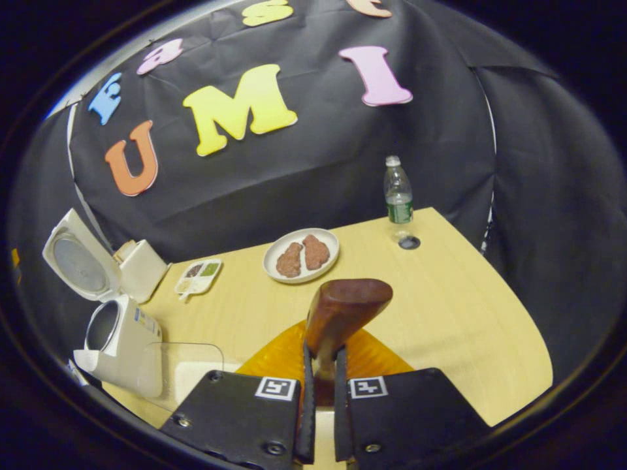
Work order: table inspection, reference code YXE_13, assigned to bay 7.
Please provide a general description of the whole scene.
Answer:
A gripper holds an object with a reddish-brown handle above a light wooden table. On the table are a dish of brown food, a small divided tray, a bottle and a white appliance. Behind the table hangs a black cloth decorated with large colourful letters.
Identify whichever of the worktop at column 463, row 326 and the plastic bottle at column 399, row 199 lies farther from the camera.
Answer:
The plastic bottle
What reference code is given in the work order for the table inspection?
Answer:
The reference code given is YXE_13.
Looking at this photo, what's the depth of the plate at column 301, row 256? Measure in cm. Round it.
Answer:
About 54 cm
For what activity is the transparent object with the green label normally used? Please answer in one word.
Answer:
Drinking
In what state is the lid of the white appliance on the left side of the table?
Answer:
It is open.
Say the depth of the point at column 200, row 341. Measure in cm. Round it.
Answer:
About 36 cm
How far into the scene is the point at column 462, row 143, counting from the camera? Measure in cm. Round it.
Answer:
About 56 cm
